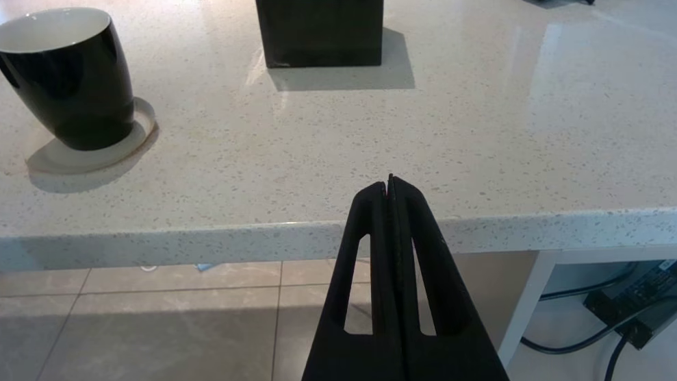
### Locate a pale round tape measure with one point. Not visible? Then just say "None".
None

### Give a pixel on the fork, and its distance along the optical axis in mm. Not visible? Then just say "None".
None

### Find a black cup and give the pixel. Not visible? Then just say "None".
<65, 73>

